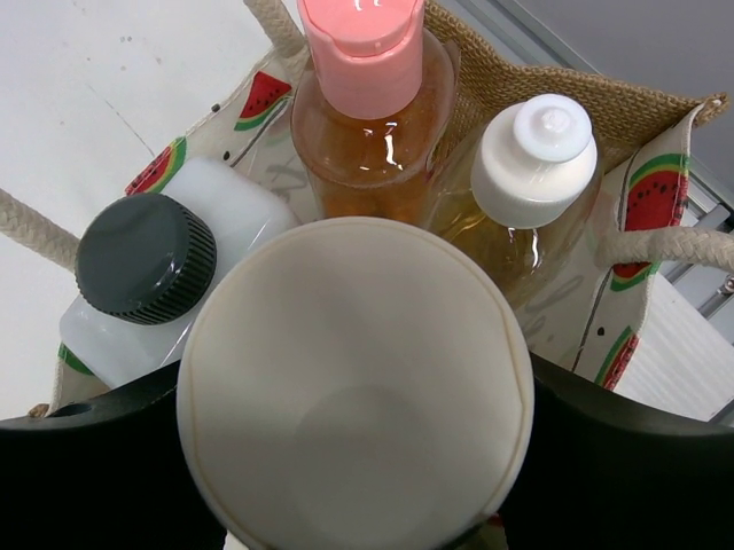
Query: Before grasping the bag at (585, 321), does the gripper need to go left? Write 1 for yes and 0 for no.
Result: 0
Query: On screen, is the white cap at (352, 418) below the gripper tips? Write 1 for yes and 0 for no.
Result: 1
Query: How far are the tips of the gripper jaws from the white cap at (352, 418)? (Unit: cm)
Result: 7.4
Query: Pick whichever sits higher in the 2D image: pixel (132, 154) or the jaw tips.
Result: pixel (132, 154)
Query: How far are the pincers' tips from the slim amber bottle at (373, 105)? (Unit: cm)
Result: 7.0
